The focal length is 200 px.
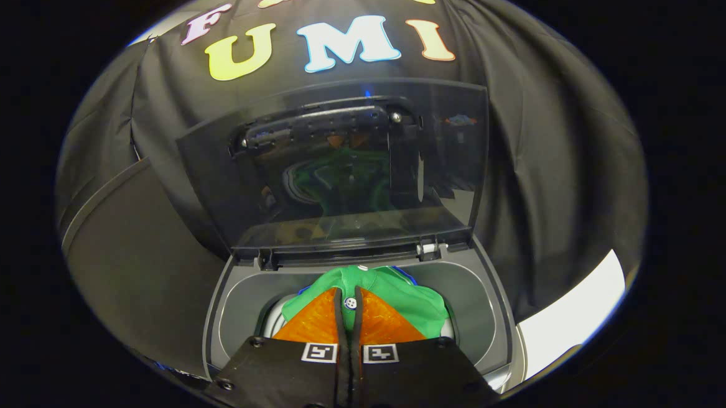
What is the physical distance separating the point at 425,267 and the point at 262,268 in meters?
0.220

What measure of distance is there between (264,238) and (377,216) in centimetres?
15.2

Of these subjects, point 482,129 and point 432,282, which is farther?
point 432,282

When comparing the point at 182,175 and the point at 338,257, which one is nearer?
the point at 338,257

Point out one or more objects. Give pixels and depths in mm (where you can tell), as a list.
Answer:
- dark panel (131, 268)
- green garment (395, 293)
- grey top-loading washing machine (486, 305): 164 mm

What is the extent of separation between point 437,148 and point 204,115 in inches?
33.08

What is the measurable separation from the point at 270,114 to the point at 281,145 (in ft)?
0.125

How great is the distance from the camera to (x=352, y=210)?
0.733ft

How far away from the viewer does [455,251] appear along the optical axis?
0.769ft

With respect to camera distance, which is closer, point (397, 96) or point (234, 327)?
point (397, 96)

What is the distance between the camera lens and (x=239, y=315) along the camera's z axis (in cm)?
20.6

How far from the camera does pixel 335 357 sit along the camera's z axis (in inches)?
2.10

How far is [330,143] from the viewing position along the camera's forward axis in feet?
0.583

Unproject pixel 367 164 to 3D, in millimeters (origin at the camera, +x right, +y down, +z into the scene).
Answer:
(5, -44, 192)

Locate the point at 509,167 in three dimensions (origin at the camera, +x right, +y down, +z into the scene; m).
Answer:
(0.539, -0.156, 0.593)

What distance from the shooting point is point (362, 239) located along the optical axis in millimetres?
244

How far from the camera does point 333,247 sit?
9.84 inches

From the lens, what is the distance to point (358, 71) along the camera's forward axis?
57.0 centimetres
